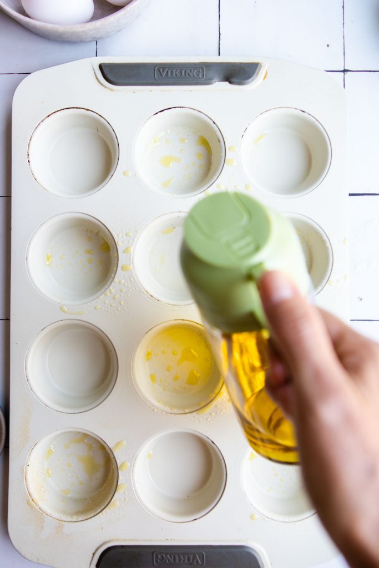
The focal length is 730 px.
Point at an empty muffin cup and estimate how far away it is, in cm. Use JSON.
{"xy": [72, 258], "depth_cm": 56.8}
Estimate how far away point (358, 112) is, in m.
0.57
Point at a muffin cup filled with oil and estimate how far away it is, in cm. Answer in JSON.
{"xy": [176, 368], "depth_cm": 55.6}
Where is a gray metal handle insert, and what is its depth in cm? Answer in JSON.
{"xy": [178, 73], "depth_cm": 55.0}
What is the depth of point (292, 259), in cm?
39.2
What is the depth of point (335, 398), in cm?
37.0
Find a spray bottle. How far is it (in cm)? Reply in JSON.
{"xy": [237, 304], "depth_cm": 38.6}
